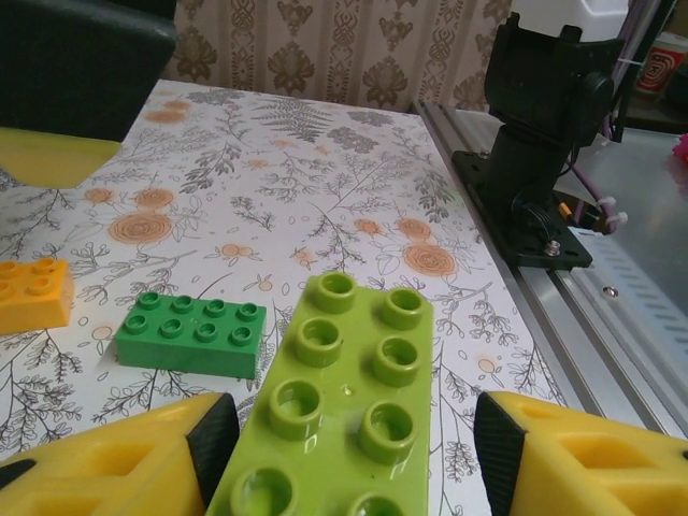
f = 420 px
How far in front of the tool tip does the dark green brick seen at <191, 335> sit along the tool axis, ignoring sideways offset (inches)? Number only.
3.5

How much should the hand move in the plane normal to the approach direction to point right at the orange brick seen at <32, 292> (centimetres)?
left by 15.2 and down by 2.9

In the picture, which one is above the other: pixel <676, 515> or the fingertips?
the fingertips

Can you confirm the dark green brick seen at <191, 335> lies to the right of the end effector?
no

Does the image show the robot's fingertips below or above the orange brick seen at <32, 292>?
below

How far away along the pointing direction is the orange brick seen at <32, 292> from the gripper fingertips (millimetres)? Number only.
100

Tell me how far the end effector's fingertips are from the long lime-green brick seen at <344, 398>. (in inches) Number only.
0.7

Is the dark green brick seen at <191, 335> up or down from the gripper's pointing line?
down

